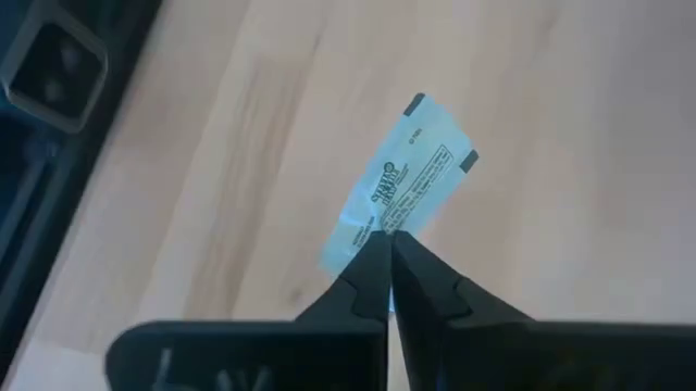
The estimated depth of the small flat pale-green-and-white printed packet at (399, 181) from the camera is 11.9 centimeters.
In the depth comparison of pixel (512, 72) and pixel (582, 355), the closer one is pixel (582, 355).
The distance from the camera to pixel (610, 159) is 22.3 centimeters.
